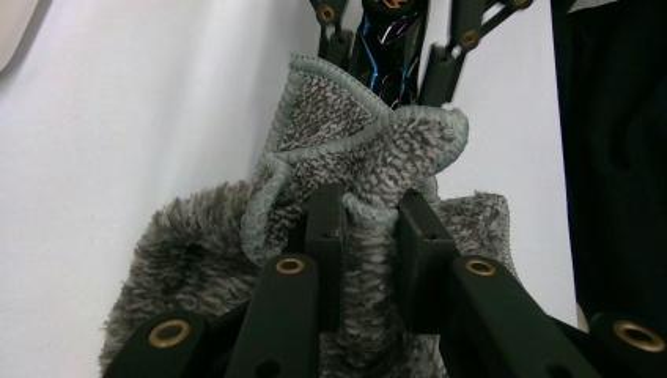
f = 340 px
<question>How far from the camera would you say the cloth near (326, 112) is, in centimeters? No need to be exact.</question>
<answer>About 12 cm from the camera.</answer>
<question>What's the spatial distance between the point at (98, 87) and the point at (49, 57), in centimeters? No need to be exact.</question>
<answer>approx 3 cm</answer>
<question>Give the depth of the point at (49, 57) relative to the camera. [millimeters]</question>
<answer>Looks like 192 mm.</answer>
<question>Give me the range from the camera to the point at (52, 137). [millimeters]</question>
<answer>182 mm from the camera.</answer>
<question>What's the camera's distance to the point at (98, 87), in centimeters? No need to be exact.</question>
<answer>The depth is 19 cm.</answer>
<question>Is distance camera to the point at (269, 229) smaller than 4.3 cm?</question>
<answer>no</answer>
